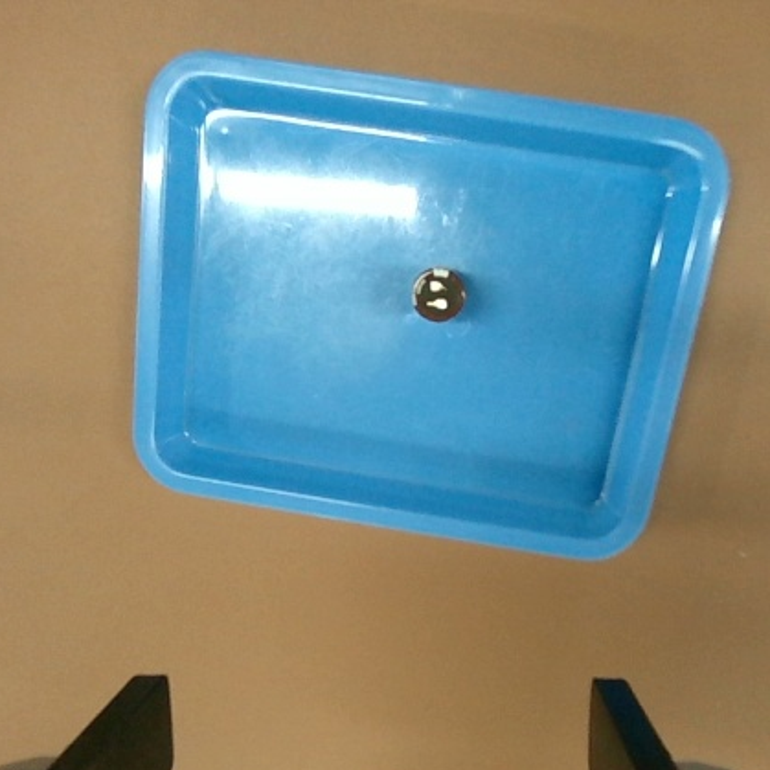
For my lab report, what is the width of the capacitor at (441, 291)? Report lengths in cm. Round it. Answer in a sentence. A grasp on the capacitor at (441, 291) requires a jaw opening of about 3 centimetres.
depth from camera for the capacitor at (441, 291)
Report lengths in cm. Round it. Answer in a sentence. In this image, the depth of the capacitor at (441, 291) is roughly 40 centimetres.
